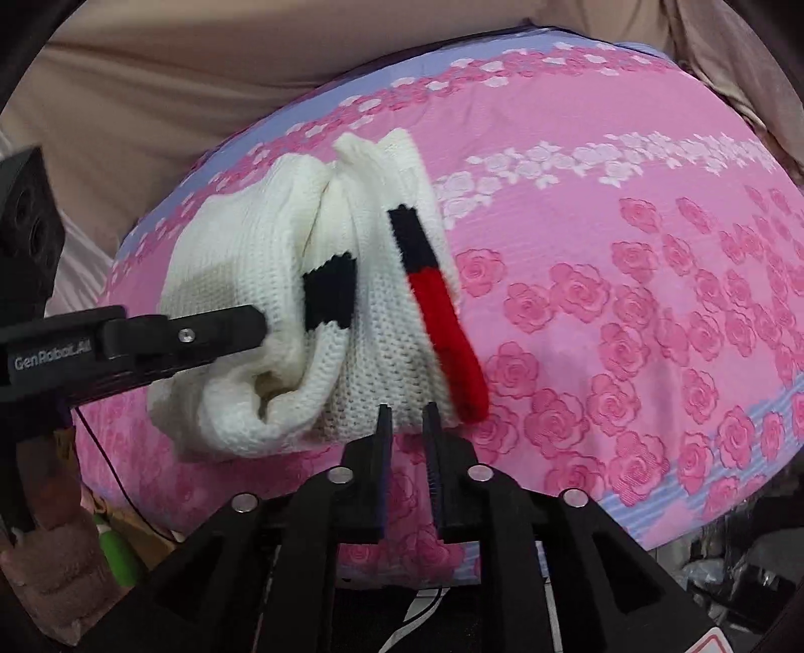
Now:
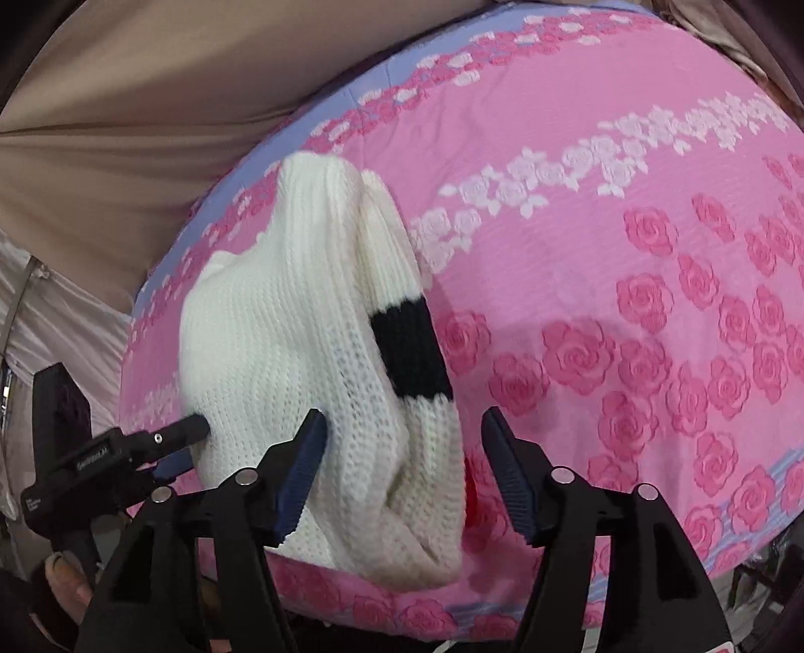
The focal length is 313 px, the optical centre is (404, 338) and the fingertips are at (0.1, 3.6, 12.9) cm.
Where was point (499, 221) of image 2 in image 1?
[517, 188]
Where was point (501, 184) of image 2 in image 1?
[521, 162]
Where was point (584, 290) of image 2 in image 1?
[585, 245]
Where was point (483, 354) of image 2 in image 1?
[499, 282]
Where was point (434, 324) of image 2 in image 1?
[454, 257]
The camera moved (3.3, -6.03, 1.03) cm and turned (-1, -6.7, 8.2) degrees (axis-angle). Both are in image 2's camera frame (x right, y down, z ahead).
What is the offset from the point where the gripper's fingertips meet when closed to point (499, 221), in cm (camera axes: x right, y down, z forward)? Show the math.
Match in image 1: (517, 188)
Lens distortion: too large to triangulate
Depth by eye ~ 20.5 cm
Right of the camera ~ 6.8 cm
Down from the camera ~ -8.3 cm
From the fingertips = (right, down, depth) - fingertips = (6.8, -8.3, 20.5) - (0.1, 3.6, 12.9) = (6.7, -11.9, 7.6) cm
If I closed now, would that point be between the fingertips? no
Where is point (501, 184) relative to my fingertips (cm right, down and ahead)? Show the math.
Match in image 1: (521, 162)
Lens distortion: too large to triangulate
Depth by eye ~ 21.2 cm
Right of the camera ~ 7.5 cm
Down from the camera ~ -11.9 cm
From the fingertips = (right, down, depth) - fingertips = (7.5, -11.9, 21.2) - (0.1, 3.6, 12.9) = (7.4, -15.5, 8.3) cm
If I closed now, would that point be between the fingertips? no
